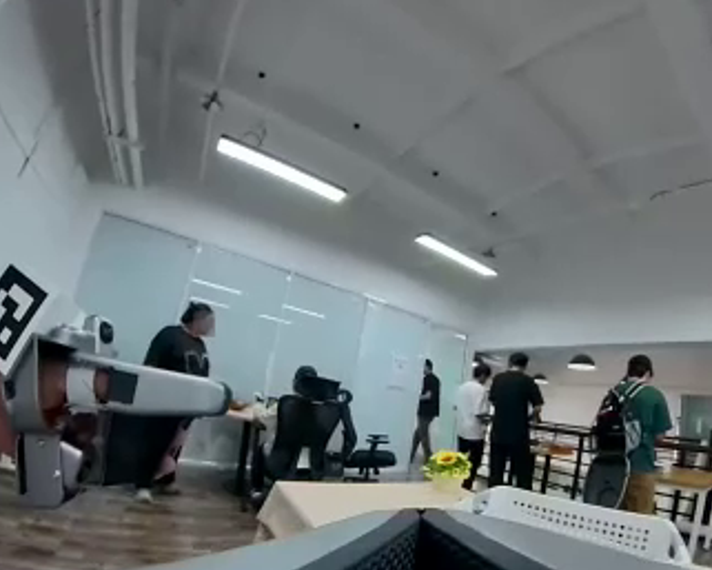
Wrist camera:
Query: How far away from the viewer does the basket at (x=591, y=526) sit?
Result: ~42.5 cm
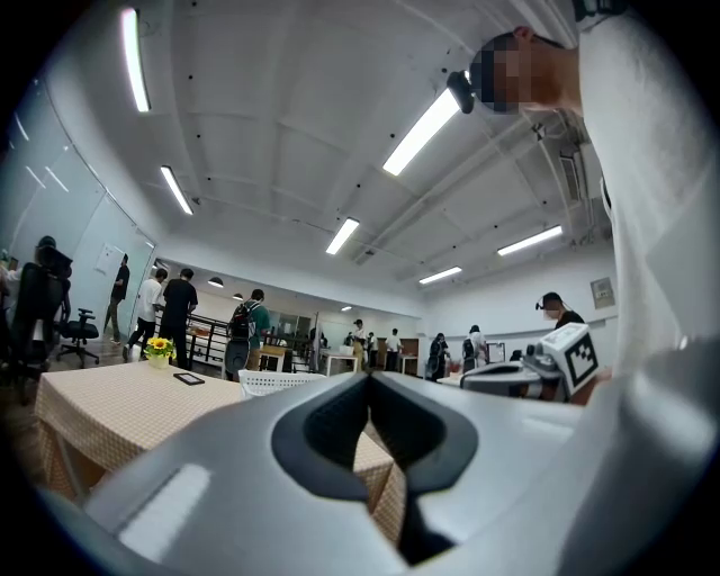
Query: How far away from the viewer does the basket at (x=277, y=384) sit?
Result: ~57.1 cm
